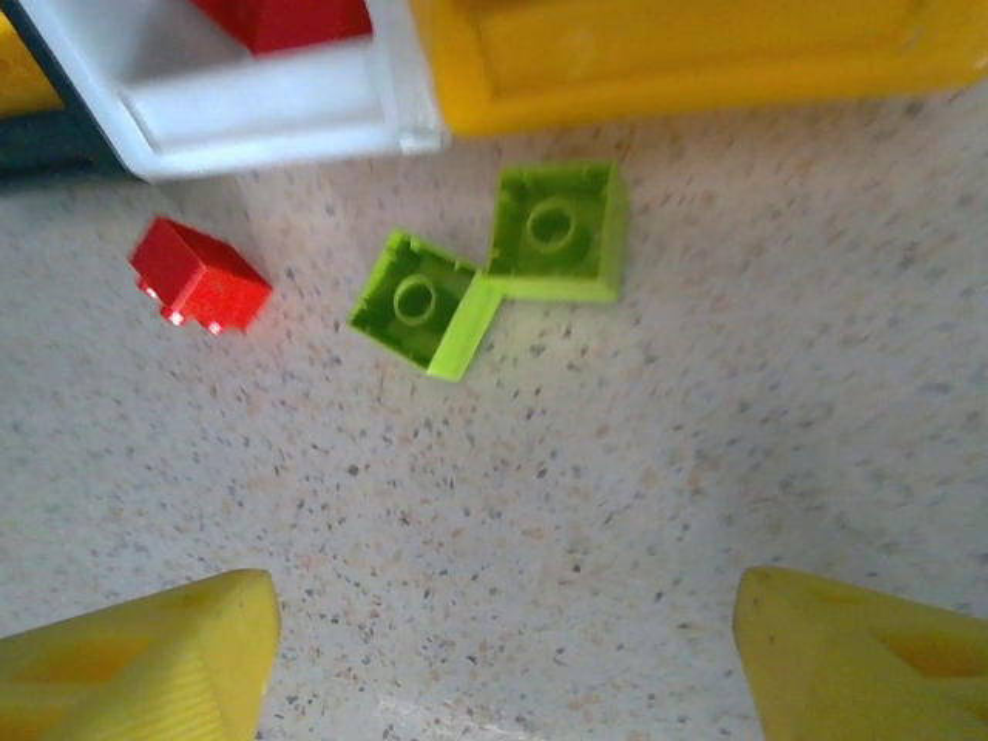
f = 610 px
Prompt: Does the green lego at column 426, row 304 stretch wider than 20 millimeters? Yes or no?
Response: Yes.

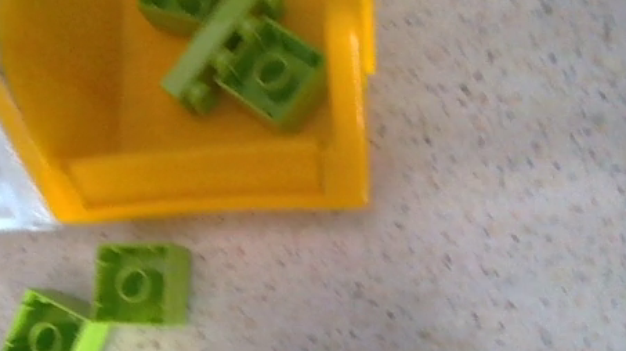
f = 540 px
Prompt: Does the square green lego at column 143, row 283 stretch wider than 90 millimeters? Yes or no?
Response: No.

